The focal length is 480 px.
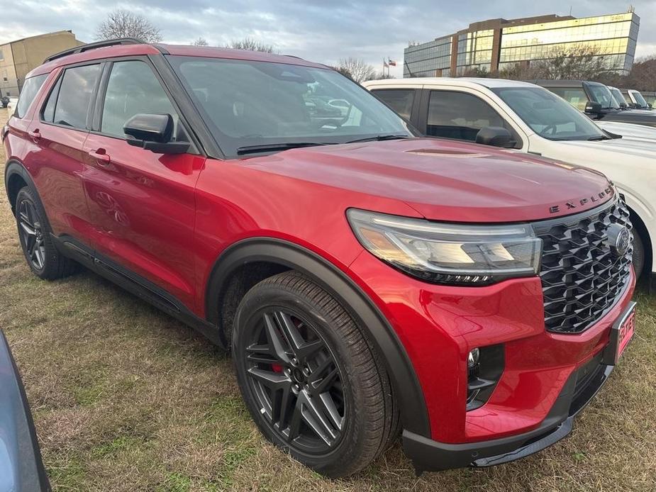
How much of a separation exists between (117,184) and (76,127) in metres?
0.86

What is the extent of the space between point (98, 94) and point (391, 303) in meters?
2.51

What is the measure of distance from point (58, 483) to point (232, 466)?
686 millimetres

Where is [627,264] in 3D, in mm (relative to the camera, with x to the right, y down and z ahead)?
(1328, 80, 2123)

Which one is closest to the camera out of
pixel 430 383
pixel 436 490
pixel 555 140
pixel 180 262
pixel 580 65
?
pixel 430 383

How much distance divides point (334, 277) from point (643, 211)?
2.97 m

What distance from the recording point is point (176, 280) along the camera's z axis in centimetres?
240

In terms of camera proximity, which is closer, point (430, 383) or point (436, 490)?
point (430, 383)

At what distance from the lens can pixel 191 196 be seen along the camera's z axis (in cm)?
215

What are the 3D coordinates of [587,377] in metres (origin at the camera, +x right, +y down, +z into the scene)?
(0.99, 0.50, 1.83)

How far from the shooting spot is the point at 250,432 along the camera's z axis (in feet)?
7.26

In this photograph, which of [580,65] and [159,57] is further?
[580,65]

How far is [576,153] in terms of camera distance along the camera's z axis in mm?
3984

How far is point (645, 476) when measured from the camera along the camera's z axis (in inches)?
77.7

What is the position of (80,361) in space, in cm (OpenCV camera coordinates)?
(-145, 67, 280)

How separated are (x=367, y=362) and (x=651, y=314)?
2.91 metres

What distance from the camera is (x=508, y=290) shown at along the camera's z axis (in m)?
1.48

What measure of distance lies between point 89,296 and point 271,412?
2.32 m

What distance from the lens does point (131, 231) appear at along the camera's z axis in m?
2.62

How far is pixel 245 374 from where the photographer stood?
83.7 inches

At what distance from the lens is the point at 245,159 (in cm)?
213

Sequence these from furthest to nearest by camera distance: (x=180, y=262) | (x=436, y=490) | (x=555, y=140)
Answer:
(x=555, y=140), (x=180, y=262), (x=436, y=490)

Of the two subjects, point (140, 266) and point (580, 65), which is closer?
point (140, 266)
